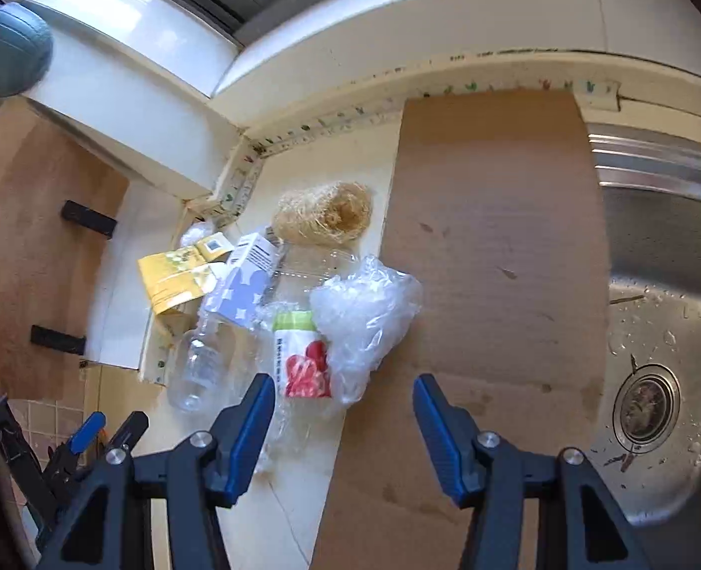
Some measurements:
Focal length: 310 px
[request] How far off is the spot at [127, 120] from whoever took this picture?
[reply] 24.3 cm
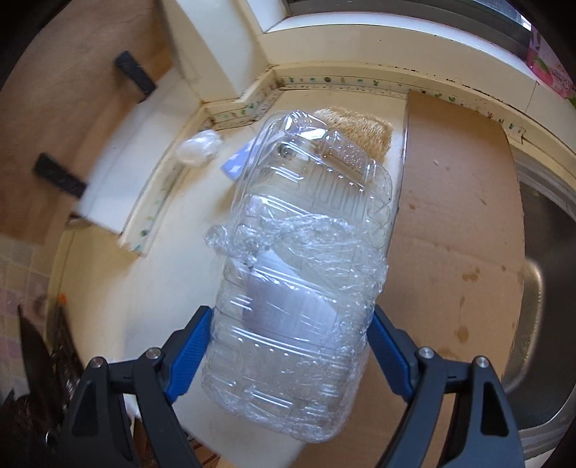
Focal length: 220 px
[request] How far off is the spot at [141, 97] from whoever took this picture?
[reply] 18.8 cm
